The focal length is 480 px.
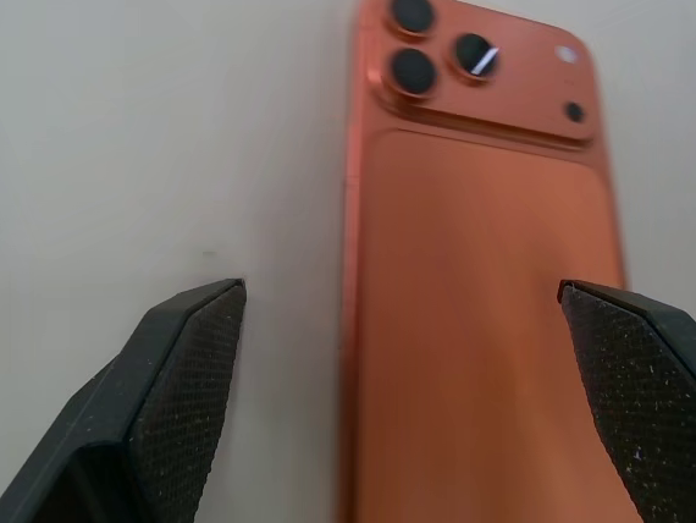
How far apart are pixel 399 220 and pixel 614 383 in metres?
0.051

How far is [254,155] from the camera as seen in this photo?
115mm

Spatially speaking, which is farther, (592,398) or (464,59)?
(464,59)

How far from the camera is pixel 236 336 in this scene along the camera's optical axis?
0.303 feet

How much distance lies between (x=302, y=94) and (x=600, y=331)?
8.9 centimetres

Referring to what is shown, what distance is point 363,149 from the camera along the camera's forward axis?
108 millimetres

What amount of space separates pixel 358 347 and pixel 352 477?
24 millimetres

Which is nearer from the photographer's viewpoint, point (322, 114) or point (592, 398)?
point (592, 398)

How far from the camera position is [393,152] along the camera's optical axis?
11.0 cm

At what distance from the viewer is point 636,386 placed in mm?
73

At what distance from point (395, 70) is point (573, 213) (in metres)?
0.058

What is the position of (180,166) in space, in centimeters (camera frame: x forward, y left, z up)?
(10.8, 3.7, 2.1)

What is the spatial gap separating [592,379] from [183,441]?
0.071 m

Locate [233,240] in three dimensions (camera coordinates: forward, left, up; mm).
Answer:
(107, 25, 5)

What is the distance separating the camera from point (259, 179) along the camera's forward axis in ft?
0.371

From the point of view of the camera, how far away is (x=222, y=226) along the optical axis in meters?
0.107

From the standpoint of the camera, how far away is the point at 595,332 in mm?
86

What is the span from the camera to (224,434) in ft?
0.313

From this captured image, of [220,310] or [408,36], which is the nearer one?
[220,310]

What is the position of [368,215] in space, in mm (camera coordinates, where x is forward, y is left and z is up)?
(103, -4, 10)

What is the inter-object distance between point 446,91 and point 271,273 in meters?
0.061
